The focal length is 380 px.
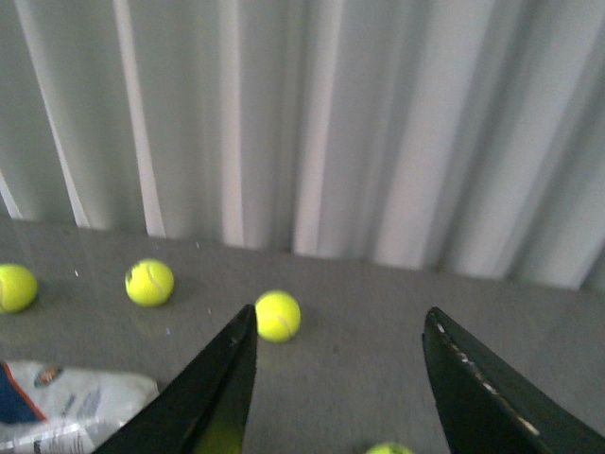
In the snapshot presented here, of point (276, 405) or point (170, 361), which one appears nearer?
point (276, 405)

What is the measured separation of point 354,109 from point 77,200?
1.736 feet

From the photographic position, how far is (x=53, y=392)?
1.242 ft

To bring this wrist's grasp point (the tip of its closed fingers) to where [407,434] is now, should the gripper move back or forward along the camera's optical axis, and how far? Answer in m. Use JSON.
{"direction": "forward", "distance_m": 0.331}

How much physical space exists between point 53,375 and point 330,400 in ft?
1.018

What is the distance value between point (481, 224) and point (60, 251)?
0.760 metres

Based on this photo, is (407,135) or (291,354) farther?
(407,135)

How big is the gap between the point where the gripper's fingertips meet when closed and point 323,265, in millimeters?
609

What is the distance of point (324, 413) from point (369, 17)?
52.0 cm

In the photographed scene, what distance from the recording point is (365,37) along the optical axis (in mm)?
527

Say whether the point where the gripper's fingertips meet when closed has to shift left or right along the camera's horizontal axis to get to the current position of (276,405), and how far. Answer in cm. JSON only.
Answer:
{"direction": "left", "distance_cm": 4.0}

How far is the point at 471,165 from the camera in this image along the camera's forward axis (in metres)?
0.645

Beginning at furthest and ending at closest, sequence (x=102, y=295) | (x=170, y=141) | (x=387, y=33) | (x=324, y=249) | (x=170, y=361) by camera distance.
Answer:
(x=324, y=249)
(x=170, y=141)
(x=102, y=295)
(x=387, y=33)
(x=170, y=361)

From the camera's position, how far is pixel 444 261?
29.60 inches

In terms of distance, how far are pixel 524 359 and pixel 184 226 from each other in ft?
2.052

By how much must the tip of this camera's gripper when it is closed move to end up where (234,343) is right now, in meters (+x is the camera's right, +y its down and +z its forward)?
(-0.023, 0.003, -0.015)

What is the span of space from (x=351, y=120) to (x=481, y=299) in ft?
1.262

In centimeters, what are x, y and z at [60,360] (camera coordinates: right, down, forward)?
(-31.2, 16.7, 48.0)

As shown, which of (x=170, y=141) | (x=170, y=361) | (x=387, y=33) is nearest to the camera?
(x=170, y=361)

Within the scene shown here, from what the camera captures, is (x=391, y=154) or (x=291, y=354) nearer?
(x=291, y=354)

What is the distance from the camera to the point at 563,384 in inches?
20.24

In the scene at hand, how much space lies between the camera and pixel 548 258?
2.337ft

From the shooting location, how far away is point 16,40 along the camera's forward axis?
22.45 inches

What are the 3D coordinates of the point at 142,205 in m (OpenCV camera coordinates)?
(-0.314, -0.051, 0.733)

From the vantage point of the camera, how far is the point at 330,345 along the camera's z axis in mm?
538

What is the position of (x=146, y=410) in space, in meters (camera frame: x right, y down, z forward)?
(-0.026, 0.030, 0.063)

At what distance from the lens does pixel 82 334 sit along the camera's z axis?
1.703 ft
